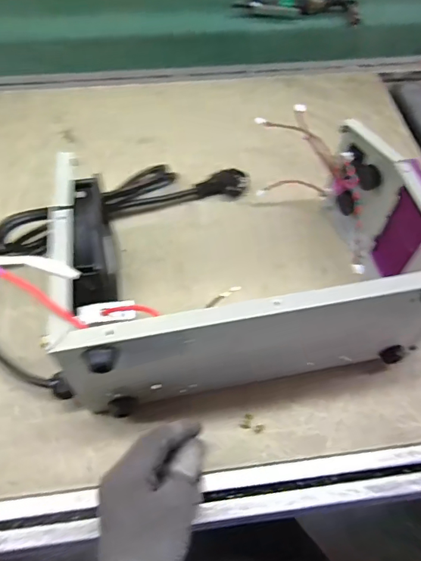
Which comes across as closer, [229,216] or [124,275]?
[124,275]

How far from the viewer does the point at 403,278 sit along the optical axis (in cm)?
38.3

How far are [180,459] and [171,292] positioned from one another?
7.61 inches

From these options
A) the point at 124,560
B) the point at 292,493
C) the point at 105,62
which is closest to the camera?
the point at 124,560

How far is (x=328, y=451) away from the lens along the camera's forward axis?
0.45 m

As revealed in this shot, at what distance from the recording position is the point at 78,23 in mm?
891

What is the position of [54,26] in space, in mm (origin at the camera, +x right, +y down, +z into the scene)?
(-310, -507, 895)

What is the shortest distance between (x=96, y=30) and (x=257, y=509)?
89.2 centimetres

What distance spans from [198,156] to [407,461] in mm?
475

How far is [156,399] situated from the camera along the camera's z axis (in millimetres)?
454

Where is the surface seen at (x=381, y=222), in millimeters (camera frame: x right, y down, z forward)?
(197, -68, 521)

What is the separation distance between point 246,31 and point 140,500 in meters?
0.81

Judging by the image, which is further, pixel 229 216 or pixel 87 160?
pixel 87 160

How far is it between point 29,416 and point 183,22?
2.440 ft

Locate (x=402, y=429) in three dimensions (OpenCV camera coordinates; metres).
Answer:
(0.194, 0.149, 0.464)

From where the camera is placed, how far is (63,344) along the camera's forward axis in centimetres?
34.0

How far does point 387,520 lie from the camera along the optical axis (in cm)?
113.9

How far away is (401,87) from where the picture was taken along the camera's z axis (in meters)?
0.78

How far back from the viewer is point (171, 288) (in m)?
0.53

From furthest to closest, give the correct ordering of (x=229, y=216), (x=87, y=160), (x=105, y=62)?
(x=105, y=62), (x=87, y=160), (x=229, y=216)

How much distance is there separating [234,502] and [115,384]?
15.2 centimetres

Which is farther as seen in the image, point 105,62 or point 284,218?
point 105,62

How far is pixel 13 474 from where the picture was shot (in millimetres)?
429
